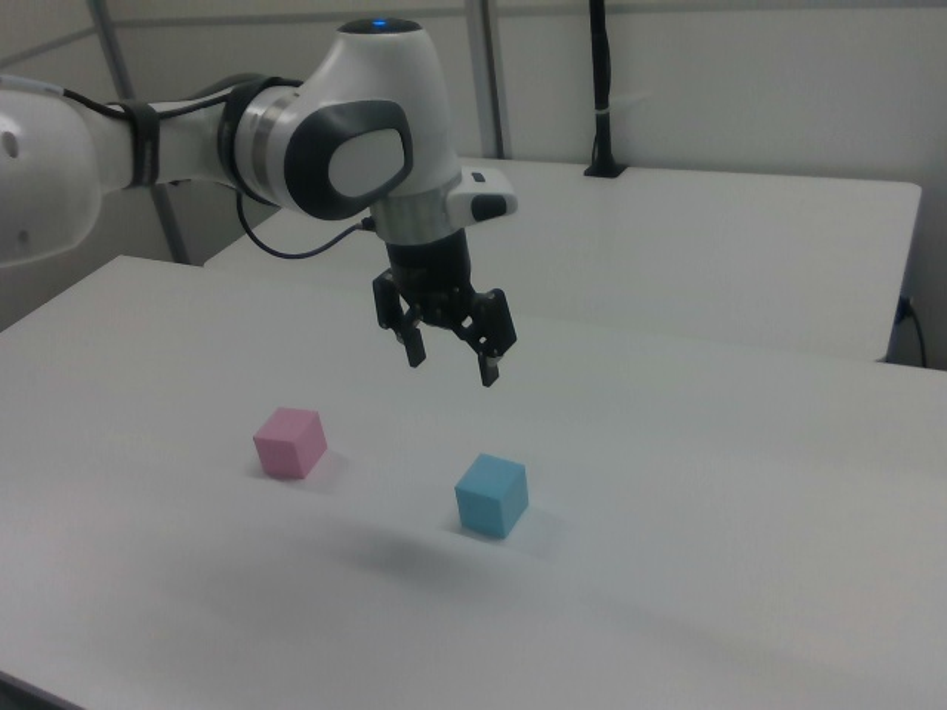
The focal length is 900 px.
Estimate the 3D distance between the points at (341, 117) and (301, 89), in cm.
4.8
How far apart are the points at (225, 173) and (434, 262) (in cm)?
19.2
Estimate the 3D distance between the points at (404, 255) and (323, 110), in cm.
16.8
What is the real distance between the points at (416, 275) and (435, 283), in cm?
1.9
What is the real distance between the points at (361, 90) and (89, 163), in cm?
21.6
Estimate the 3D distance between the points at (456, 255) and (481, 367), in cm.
11.9
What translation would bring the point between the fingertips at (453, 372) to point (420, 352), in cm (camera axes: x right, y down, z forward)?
-3.4, -2.0, 2.1
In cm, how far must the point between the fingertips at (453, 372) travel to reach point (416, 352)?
4.5
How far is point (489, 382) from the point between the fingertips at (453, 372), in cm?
5.0
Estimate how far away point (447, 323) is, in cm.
85.0
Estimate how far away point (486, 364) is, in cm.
86.8
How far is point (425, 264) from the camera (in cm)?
80.1
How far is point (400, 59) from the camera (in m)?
0.698
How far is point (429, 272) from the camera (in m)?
0.806
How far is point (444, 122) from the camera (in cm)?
74.5
